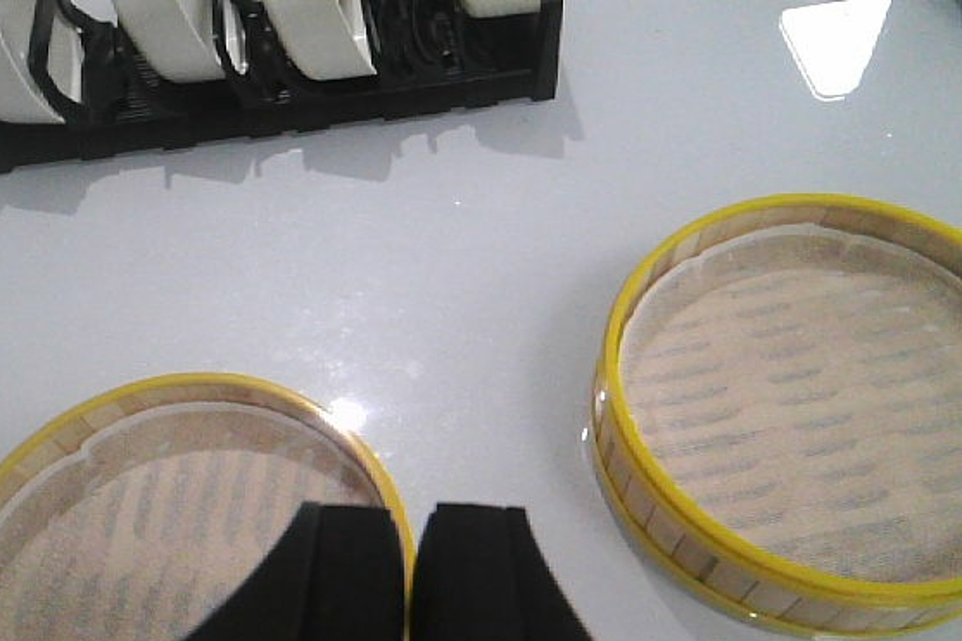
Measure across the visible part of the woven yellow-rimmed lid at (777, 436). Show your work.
Real size ≈ 22.0 cm
Endpoints: (777, 197), (777, 626)
Size in the image = 626 - 197 = 429 px
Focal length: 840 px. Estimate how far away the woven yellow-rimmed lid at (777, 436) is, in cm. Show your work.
Depth = focal length × real size / size in the image = 840 × 22.0 / 429 = 43.1 cm
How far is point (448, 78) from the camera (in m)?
0.577
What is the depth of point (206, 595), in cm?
41.2
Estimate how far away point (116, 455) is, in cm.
44.7
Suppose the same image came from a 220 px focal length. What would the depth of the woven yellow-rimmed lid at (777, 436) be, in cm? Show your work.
Depth = focal length × real size / size in the image = 220 × 22.0 / 429 = 11.3 cm
